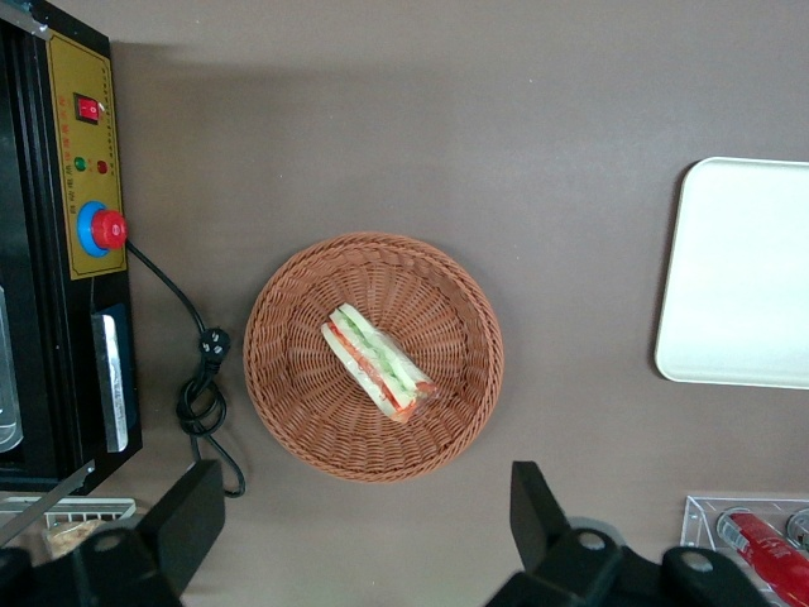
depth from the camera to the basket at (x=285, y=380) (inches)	23.4
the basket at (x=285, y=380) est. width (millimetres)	289
